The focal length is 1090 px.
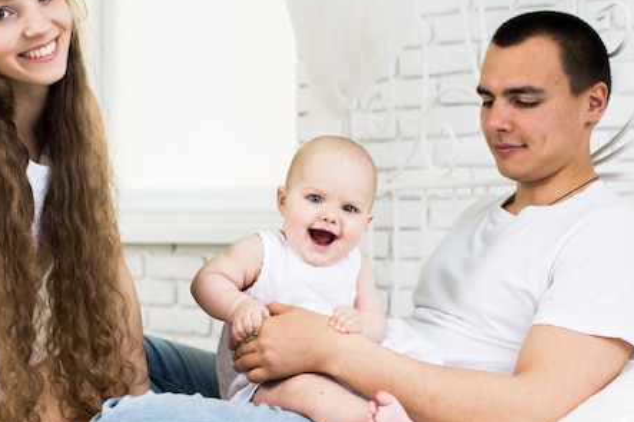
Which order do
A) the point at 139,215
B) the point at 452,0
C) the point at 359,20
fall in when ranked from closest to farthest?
the point at 359,20
the point at 452,0
the point at 139,215

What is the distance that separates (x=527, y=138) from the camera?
2.03 m

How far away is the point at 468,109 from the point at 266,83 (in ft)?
2.93

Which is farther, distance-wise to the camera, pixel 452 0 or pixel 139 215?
pixel 139 215

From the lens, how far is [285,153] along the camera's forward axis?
11.8 ft

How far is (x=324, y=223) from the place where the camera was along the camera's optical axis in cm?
195

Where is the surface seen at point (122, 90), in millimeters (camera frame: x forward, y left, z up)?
(3912, 700, 432)

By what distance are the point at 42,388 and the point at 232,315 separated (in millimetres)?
345

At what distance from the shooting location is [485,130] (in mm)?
2108

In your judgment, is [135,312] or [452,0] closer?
[135,312]

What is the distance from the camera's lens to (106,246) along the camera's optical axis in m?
2.01

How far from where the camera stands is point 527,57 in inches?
80.7

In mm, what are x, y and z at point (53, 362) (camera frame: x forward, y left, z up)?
(1940, 470, -271)

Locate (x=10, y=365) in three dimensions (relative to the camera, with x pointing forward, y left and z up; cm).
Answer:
(179, 50, -25)

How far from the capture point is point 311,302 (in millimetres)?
2000

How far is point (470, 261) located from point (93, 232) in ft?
2.32

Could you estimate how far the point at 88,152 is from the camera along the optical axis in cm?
199

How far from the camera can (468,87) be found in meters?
2.78

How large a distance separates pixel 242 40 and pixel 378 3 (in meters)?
1.28

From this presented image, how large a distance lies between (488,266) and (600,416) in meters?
0.46

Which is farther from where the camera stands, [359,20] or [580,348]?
[359,20]

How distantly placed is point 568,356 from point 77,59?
1024 millimetres

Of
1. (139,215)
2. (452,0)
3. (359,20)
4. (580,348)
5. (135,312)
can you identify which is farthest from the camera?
(139,215)
